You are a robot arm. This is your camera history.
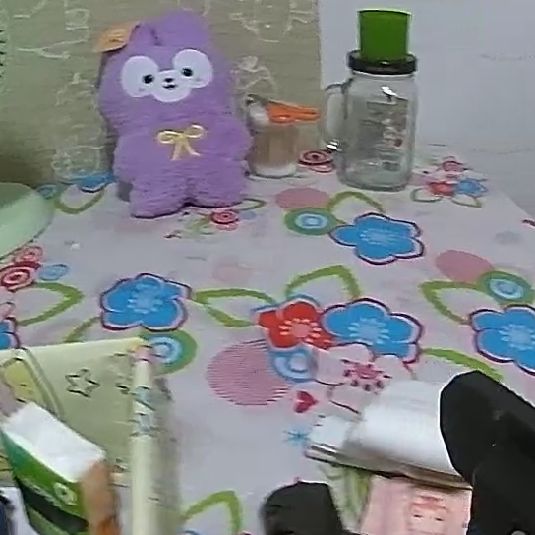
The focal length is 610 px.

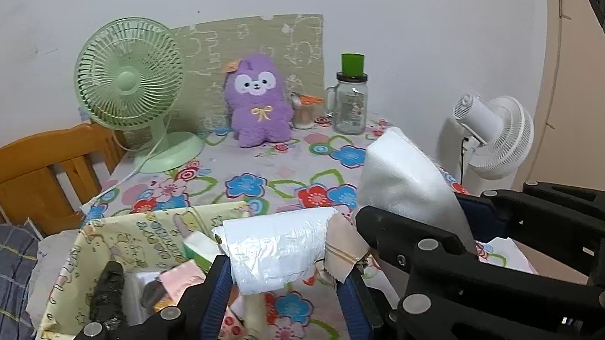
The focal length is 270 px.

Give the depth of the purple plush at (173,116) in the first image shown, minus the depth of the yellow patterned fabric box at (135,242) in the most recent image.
289 mm.
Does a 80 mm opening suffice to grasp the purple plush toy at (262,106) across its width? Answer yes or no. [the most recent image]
No.
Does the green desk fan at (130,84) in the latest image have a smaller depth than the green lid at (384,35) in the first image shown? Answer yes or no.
Yes.
